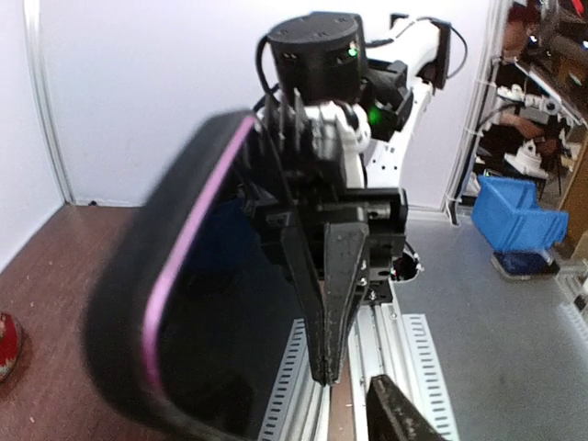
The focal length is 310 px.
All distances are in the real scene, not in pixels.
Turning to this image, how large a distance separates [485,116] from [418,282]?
390mm

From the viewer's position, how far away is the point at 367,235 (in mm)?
152

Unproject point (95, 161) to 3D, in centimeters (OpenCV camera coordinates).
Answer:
(-53.0, -17.7, 65.9)

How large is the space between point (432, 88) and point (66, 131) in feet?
2.721

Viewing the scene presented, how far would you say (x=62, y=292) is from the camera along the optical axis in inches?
16.79

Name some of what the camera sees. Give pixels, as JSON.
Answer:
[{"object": "phone", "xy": [211, 303]}]

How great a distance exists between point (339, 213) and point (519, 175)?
1216mm

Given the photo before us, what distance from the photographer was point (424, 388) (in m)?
0.347

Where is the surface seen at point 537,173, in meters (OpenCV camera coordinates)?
(0.939, -0.228, 0.975)

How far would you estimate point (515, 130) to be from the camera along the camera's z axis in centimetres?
102.7

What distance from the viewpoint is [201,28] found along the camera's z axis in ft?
1.634

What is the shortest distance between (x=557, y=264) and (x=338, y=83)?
0.691 metres

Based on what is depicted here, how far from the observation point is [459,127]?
0.597 metres

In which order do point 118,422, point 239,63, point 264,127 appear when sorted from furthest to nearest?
point 239,63
point 118,422
point 264,127

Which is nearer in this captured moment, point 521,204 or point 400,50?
point 400,50

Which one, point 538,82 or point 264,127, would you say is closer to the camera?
point 264,127

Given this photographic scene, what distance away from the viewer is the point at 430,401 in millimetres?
331

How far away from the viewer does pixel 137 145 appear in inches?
25.17
